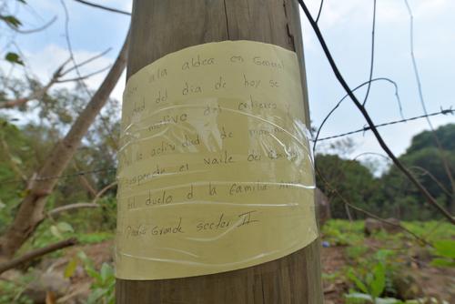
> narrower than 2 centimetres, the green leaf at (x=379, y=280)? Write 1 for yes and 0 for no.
0
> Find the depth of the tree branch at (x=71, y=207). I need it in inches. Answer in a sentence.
In camera coordinates, the tree branch at (x=71, y=207) has a depth of 47.2 inches.
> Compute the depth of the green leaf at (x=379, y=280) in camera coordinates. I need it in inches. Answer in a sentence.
The estimated depth of the green leaf at (x=379, y=280) from the camera is 43.2 inches.
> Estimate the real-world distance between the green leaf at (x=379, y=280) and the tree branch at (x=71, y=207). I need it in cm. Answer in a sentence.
The estimated distance from the tree branch at (x=71, y=207) to the green leaf at (x=379, y=280) is 114.3 centimetres.
